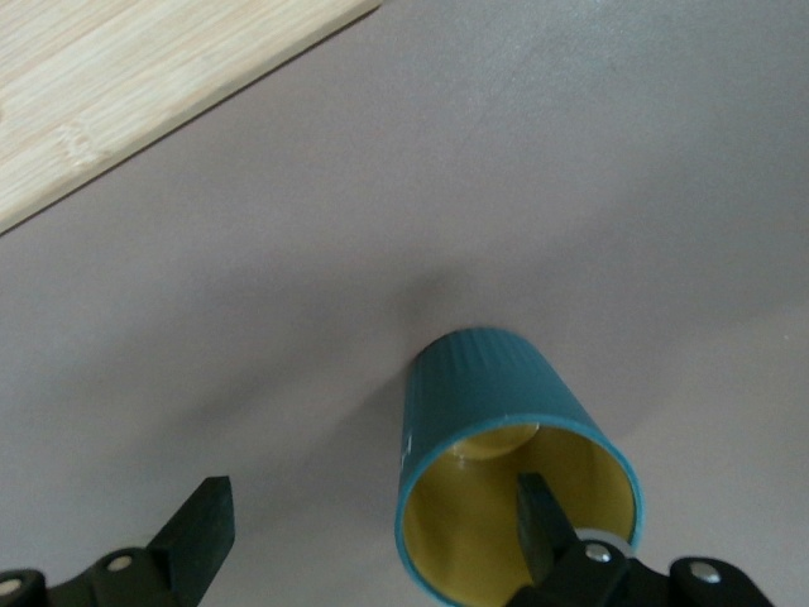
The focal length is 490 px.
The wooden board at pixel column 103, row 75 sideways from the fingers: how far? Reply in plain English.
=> 4.4 inches to the left to line up with the wooden board at pixel column 103, row 75.
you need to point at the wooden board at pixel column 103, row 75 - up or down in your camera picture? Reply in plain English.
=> It has to go up to point at the wooden board at pixel column 103, row 75.
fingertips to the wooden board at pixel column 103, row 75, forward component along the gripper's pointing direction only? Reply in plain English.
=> 1.9 inches.
